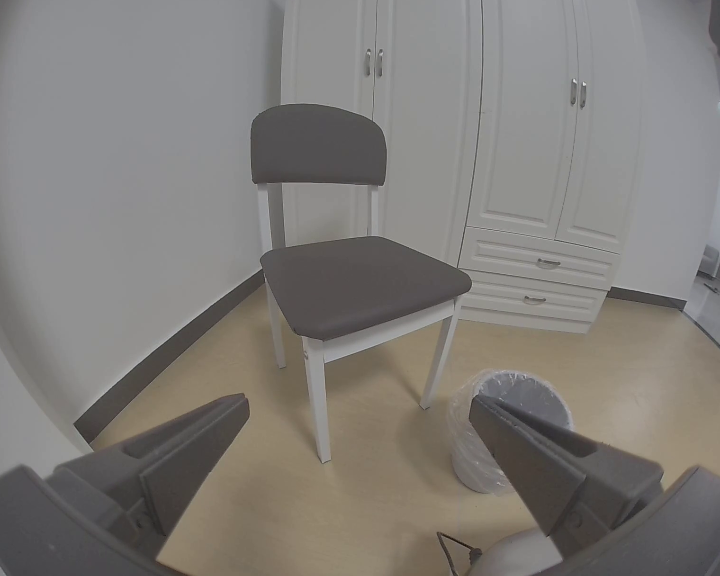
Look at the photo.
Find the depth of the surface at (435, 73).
68 cm
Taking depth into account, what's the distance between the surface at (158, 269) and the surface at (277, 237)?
70 cm
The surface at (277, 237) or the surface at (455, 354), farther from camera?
The surface at (277, 237)
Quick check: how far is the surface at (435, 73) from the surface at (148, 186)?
106 cm
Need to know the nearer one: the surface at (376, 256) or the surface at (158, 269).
The surface at (376, 256)
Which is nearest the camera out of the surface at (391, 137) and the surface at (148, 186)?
The surface at (148, 186)
